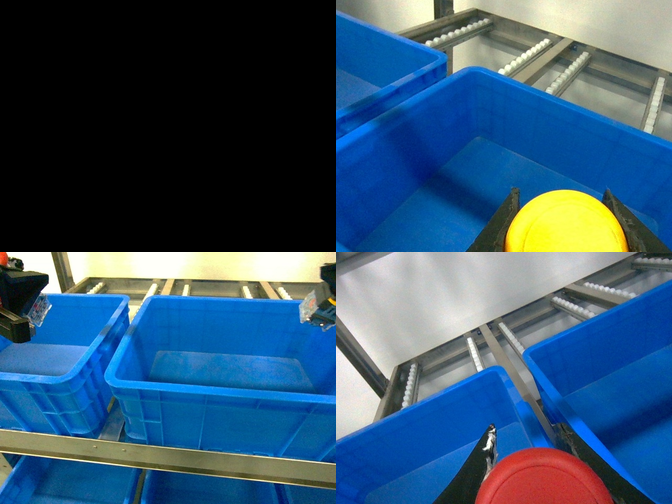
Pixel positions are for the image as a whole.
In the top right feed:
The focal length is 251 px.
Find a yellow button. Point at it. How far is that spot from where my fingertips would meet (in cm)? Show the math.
Where the fingertips would meet: pixel (559, 200), depth ≈ 10.1 cm
Yellow button: pixel (568, 244), depth ≈ 6.9 cm
Forward = object depth − fingertip depth = 6.9 − 10.1 = -3.2 cm
Right of the fingertips ≈ 0.0 cm
Down from the fingertips ≈ 0.5 cm
Total distance = √(forward² + right² + down²) = √((-3.2)² + 0.0² + 0.5²) = 3.2 cm
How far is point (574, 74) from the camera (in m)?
0.845
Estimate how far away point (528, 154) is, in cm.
49.8
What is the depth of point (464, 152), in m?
0.498
